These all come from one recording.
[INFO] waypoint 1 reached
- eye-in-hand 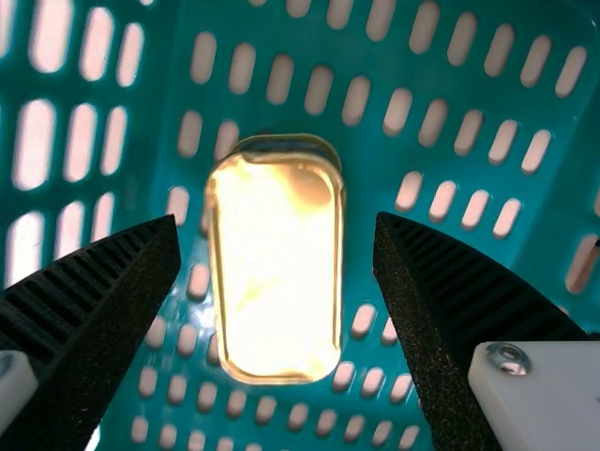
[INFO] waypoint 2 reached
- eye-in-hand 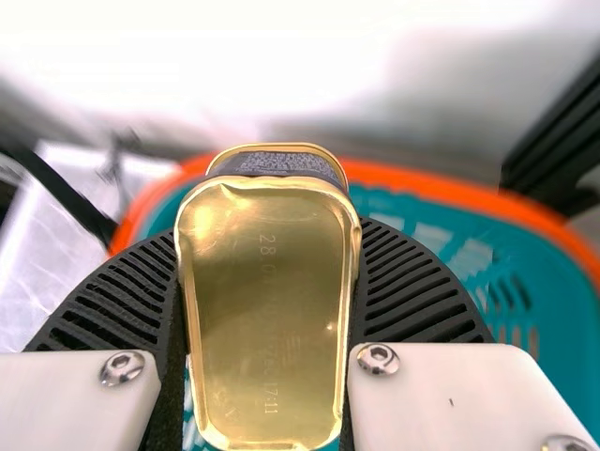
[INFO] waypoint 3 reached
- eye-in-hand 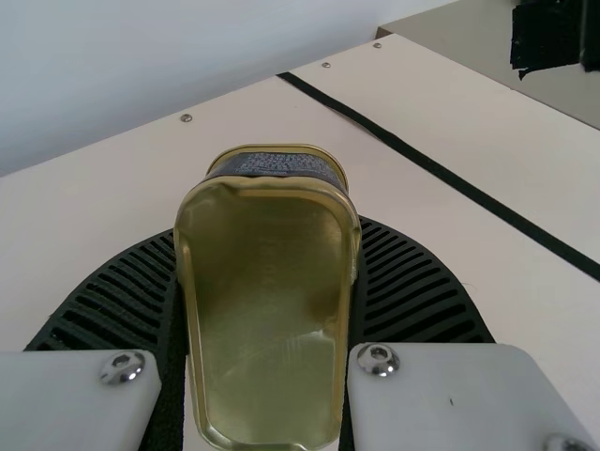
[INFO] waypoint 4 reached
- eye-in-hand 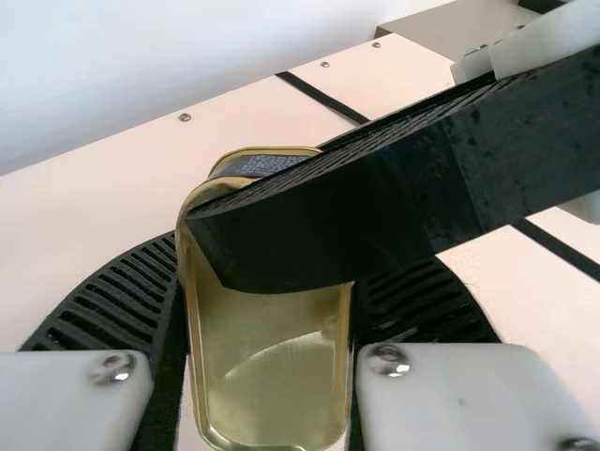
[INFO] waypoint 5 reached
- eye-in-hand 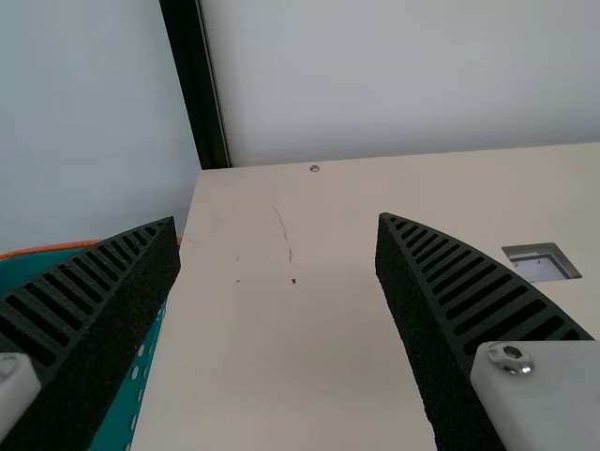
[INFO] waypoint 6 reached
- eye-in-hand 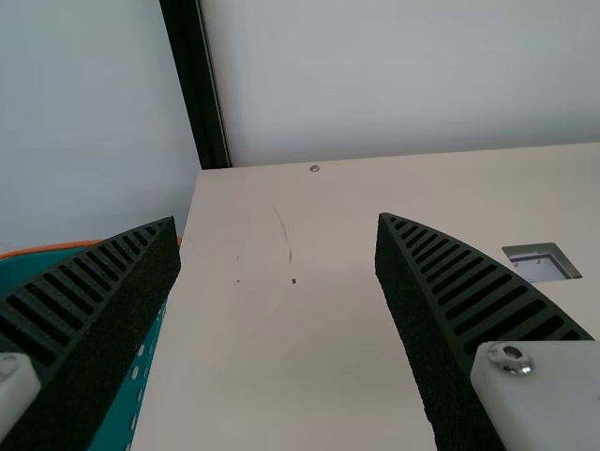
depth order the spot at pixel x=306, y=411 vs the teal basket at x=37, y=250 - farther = The teal basket at x=37, y=250.
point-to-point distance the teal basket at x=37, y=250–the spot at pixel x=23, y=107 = 191 millimeters.
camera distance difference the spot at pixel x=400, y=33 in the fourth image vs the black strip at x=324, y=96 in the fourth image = 232 millimeters.
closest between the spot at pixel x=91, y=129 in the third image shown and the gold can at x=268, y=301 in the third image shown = The gold can at x=268, y=301 in the third image shown.
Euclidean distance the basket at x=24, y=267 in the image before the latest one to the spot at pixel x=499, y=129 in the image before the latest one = 726 millimeters.
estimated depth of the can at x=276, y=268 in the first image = 141 millimeters.
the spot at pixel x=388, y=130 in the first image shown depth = 171 millimeters.
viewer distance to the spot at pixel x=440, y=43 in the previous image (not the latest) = 482 millimeters.
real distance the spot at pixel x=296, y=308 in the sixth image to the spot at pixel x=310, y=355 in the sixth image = 50 millimeters.
